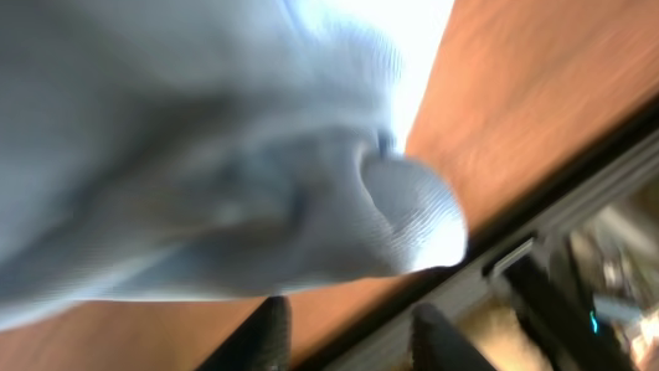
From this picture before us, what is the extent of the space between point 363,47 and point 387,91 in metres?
0.02

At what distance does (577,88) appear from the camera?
7.82 inches

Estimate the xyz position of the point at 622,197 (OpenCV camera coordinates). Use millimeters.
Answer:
(205, 9, 269)

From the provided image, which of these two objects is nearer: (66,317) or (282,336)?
(282,336)

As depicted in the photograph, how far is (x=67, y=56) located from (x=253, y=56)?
0.162 ft

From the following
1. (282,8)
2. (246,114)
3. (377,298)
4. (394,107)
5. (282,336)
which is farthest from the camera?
(377,298)

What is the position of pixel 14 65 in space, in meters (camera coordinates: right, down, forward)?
(-0.080, -0.031, 0.106)

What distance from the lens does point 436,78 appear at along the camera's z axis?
160 millimetres

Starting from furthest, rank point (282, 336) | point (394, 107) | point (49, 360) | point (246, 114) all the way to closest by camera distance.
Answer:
point (49, 360), point (394, 107), point (246, 114), point (282, 336)

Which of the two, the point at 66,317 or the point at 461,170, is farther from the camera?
the point at 461,170

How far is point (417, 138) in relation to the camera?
0.18m

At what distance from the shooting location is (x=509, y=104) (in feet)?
0.62

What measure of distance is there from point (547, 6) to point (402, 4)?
69 millimetres

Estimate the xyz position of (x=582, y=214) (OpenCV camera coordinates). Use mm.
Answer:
(174, 20, 266)

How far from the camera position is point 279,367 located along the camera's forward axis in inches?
3.48

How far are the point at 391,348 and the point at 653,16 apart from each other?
261mm

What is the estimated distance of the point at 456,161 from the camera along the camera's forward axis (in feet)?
0.67

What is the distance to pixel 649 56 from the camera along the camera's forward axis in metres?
0.20

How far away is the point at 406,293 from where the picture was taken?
28.6 cm

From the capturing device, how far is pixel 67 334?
18.5 centimetres

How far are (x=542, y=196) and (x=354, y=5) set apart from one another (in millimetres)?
198

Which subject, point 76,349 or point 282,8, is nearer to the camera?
point 282,8

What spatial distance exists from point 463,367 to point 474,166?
0.543 ft
